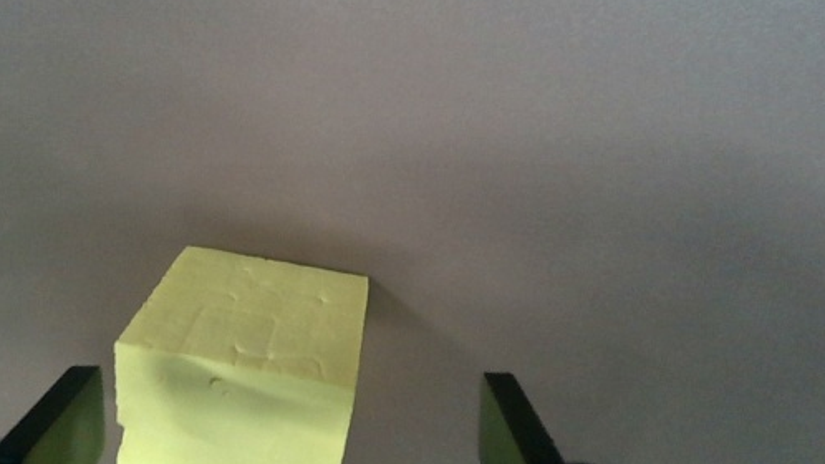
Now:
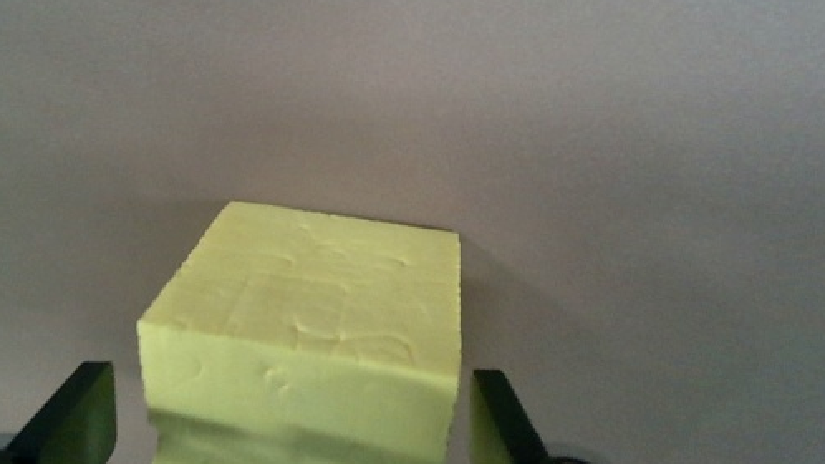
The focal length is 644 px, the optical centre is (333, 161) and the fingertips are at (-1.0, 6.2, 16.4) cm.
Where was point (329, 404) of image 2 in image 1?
[258, 409]
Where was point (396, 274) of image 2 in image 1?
[316, 309]
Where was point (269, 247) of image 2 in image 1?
[217, 286]
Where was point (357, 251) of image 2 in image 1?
[286, 290]
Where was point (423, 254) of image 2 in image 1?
[338, 294]
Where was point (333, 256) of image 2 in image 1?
[268, 294]
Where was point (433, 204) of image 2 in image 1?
[349, 253]
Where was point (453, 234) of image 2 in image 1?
[364, 278]
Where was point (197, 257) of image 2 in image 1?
[160, 292]
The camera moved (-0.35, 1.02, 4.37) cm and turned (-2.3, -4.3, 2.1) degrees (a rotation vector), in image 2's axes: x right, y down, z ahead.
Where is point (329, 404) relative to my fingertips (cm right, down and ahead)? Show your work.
Match in image 1: (258, 409)
Lens distortion: small
Corrected for the turn = (258, 409) rotated by (2.3, 4.3, -2.1) degrees = (316, 380)
Parallax in y = 380 - 404 = -24 px
Pixels from centre = 380 - 161 = 219 px
Depth = (focal length * move down - pixels from centre * move ahead) / parallax = (644 * 1.02 - 219 * 4.37) / (-24) = (656.88 - 957.03) / (-24) = -300.15 / (-24) = 12.5 cm
Right of the camera = (x - centre x) * depth / focal length = (329 - 333) * 12.5 / 644 = -0.1 cm
Down from the camera = (y - centre y) * depth / focal length = (404 - 161) * 12.5 / 644 = 4.7 cm
From the fingertips = (right, down, depth) - fingertips = (-0.1, 4.7, 12.5) - (-1.0, 6.2, 16.4) = (0.9, -1.5, -3.9) cm
Would closing now pinch that exact spot? maybe
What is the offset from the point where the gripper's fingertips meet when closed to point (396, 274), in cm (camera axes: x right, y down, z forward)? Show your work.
Match in image 1: (316, 309)
Lens distortion: small
Corrected for the turn = (316, 309) rotated by (2.3, 4.3, -2.1) degrees = (369, 282)
Parallax in x = 369 - 396 = -27 px
Pixels from centre = 369 - 333 = 36 px
Depth = (focal length * move right - pixels from centre * move ahead) / parallax = (644 * (-0.35) - 36 * 4.37) / (-27) = (-225.4 - 157.32) / (-27) = -382.72 / (-27) = 14.2 cm
Right of the camera = (x - centre x) * depth / focal length = (396 - 333) * 14.2 / 644 = 1.4 cm
Down from the camera = (y - centre y) * depth / focal length = (274 - 161) * 14.2 / 644 = 2.5 cm
From the fingertips = (right, down, depth) - fingertips = (1.4, 2.5, 14.2) - (-1.0, 6.2, 16.4) = (2.4, -3.7, -2.2) cm
Would closing now pinch that exact spot? no
